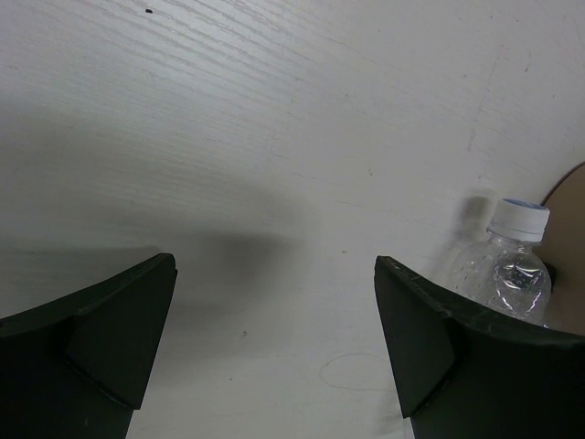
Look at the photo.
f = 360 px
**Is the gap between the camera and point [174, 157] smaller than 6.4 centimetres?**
no

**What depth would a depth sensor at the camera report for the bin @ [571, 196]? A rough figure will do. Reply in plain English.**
The bin @ [571, 196] has a depth from the camera of 27 centimetres.

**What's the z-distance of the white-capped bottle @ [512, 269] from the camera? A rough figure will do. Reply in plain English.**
Along the camera's viewing axis, the white-capped bottle @ [512, 269] is 23 centimetres out.

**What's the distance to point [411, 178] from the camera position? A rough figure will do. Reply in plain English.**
The camera depth at point [411, 178] is 22 centimetres.

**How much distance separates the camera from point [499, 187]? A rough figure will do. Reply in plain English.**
Relative to the camera, point [499, 187] sits at a depth of 26 centimetres.

